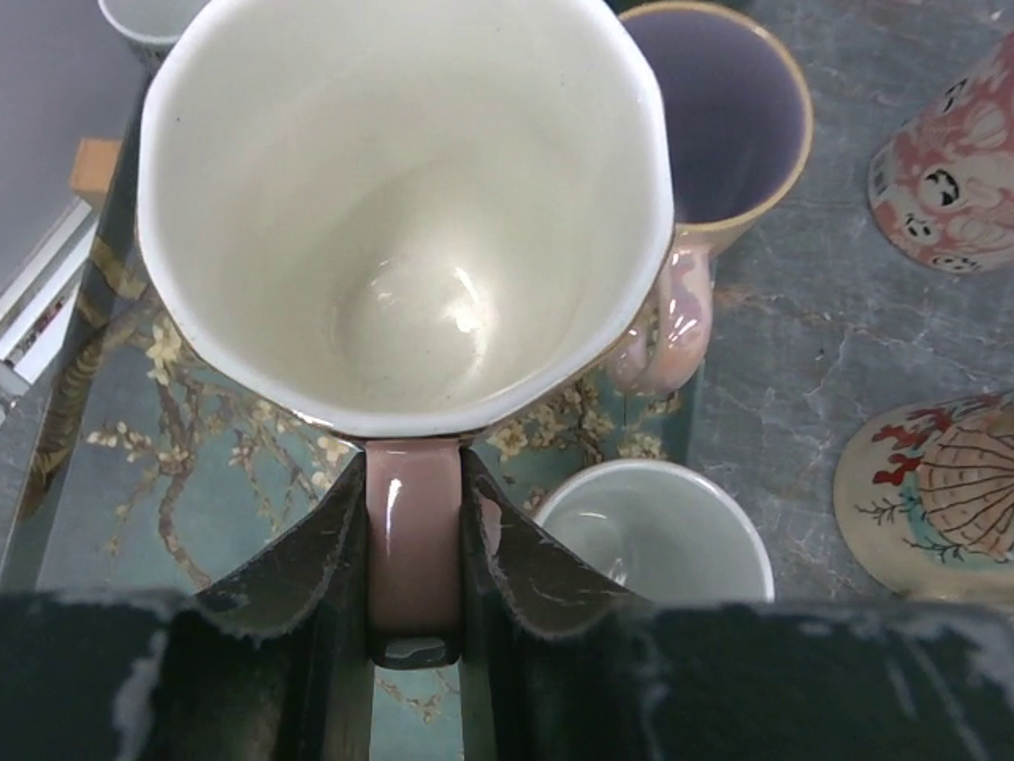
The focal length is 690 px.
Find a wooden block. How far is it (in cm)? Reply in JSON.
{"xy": [99, 151], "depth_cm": 36.3}
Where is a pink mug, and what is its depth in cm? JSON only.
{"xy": [975, 183], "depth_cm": 28.5}
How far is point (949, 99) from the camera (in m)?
0.292
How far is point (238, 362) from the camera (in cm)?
9.8
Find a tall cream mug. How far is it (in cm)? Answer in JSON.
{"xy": [406, 206], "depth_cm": 15.2}
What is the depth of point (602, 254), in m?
0.115
